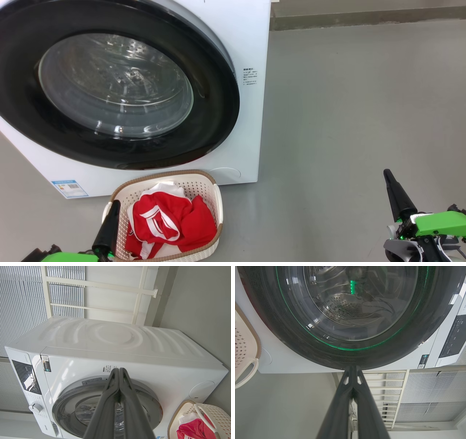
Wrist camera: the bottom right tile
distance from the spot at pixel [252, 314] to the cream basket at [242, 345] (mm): 117
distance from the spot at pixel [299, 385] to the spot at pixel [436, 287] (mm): 935
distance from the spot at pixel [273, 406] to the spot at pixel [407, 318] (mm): 740
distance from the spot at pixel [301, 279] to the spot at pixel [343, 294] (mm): 121
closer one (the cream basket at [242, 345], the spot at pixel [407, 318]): spot at pixel [407, 318]
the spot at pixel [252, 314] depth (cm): 34.5
